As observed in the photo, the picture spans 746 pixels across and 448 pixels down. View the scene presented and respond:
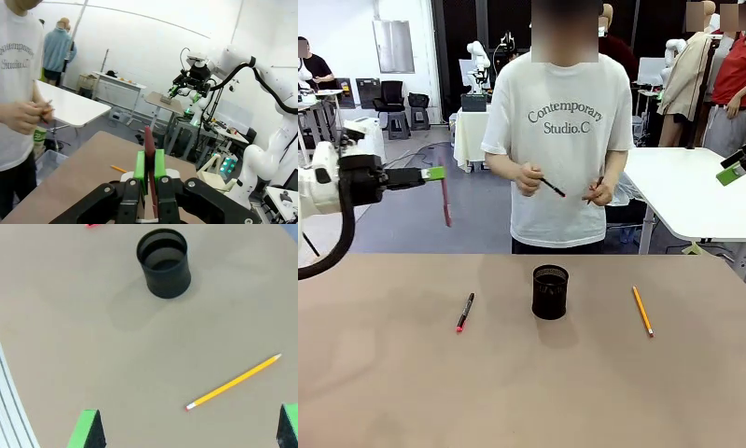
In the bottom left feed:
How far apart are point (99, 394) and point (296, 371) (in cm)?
33.1

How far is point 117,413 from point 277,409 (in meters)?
0.259

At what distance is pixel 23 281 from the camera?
0.659 m

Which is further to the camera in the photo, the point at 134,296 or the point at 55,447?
the point at 134,296

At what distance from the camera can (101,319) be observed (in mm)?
598

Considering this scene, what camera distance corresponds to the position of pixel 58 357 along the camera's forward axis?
58.8 cm

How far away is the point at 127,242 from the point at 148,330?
19.5 centimetres

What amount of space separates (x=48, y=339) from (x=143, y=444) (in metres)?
0.261

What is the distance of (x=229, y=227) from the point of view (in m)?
0.615

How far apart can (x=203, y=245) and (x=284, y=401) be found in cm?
32.3

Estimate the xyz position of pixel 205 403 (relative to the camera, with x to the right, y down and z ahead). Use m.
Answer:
(0.088, 0.109, 0.517)

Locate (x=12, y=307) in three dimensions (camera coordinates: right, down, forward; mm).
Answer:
(-283, -56, 643)

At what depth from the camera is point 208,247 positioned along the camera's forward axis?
60.8 cm

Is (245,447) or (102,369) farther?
(102,369)

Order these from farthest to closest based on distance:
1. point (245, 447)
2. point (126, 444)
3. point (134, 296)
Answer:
point (134, 296) > point (126, 444) > point (245, 447)

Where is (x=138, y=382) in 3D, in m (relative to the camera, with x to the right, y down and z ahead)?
(-0.018, 0.076, 0.548)

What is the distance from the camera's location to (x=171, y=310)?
57.9 cm

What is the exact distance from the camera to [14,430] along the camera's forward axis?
698 mm

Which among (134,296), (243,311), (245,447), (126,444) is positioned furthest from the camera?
(134,296)

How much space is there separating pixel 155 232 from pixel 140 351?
0.201 metres

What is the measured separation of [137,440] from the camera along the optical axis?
517 millimetres

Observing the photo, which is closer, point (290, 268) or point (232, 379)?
point (232, 379)

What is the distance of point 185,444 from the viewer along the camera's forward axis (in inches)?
19.73
